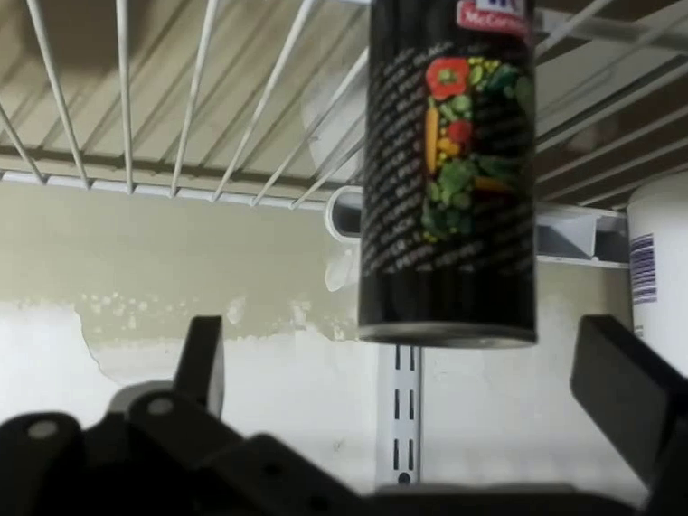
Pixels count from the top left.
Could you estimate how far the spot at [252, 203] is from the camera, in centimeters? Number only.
42.7
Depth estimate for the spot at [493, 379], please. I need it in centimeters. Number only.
46.9
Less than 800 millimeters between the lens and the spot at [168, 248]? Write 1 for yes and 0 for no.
1
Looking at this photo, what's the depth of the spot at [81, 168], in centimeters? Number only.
36.7
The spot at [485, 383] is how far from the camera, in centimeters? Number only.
46.7
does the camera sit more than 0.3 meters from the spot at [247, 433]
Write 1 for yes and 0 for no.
1
